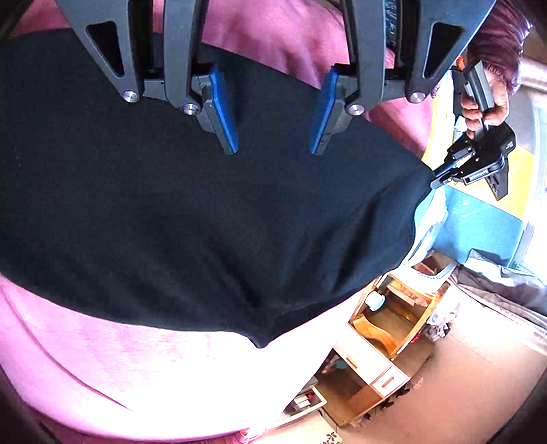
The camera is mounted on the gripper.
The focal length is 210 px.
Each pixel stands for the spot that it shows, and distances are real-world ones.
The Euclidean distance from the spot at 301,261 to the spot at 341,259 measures 54 mm.
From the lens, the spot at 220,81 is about 72 mm away.
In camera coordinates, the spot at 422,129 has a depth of 242 mm.
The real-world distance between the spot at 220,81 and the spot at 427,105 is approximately 320 mm.
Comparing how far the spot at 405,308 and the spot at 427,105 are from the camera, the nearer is the spot at 427,105.
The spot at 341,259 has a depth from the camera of 227 mm.
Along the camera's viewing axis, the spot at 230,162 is 143 mm out.
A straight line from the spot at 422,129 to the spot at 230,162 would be 286 mm long.
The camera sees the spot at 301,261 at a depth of 205 mm.
